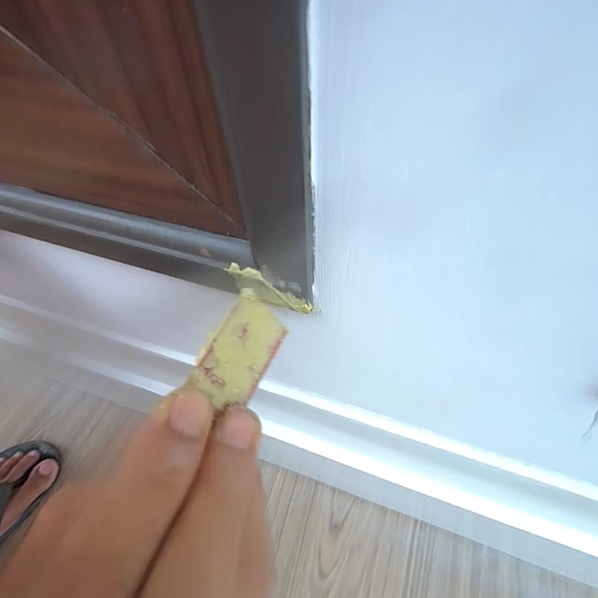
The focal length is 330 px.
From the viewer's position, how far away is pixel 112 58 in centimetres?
8.4

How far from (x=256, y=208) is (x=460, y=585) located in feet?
1.619

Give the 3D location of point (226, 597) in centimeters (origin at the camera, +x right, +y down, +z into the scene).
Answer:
(-1.7, 7.1, 7.9)

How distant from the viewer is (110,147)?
108 millimetres

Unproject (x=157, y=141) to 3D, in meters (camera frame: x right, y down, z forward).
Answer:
(-0.042, -0.047, 0.100)

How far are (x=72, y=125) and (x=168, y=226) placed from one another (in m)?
0.042

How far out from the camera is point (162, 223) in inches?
5.20

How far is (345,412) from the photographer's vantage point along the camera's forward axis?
22.4 centimetres

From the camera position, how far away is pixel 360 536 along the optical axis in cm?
41.1

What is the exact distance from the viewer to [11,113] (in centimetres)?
10.8

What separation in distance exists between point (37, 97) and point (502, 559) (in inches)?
22.22

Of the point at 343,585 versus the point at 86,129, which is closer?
the point at 86,129

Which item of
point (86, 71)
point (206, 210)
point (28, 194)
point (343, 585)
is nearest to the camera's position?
point (86, 71)

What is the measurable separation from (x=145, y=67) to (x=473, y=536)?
0.533 metres

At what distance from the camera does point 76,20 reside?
0.079 m

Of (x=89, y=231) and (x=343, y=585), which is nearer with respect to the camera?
(x=89, y=231)

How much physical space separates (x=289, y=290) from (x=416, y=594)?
45.0 centimetres

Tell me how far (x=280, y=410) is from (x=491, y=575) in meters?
0.323

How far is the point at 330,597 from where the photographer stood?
384mm

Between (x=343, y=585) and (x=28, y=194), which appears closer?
(x=28, y=194)

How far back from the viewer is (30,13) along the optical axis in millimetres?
81

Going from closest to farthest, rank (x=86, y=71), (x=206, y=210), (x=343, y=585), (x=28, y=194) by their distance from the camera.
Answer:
(x=86, y=71) < (x=206, y=210) < (x=28, y=194) < (x=343, y=585)

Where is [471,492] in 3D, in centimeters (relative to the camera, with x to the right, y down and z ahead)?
(14.4, 16.2, 27.9)
